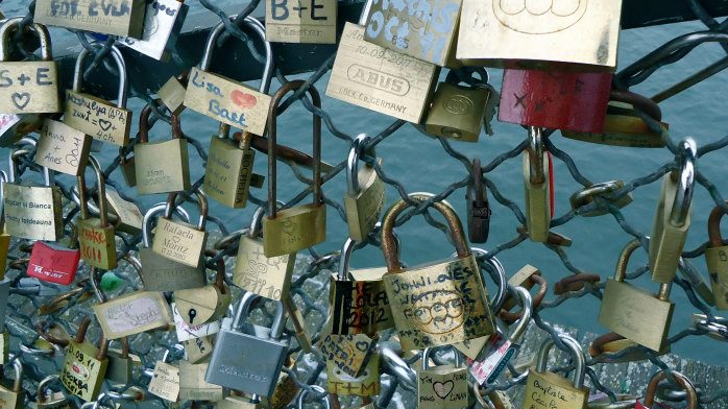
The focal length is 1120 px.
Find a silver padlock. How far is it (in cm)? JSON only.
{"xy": [248, 352], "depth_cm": 59.9}
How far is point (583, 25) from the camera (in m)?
0.402
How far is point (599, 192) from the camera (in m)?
0.496
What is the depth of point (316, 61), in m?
0.528
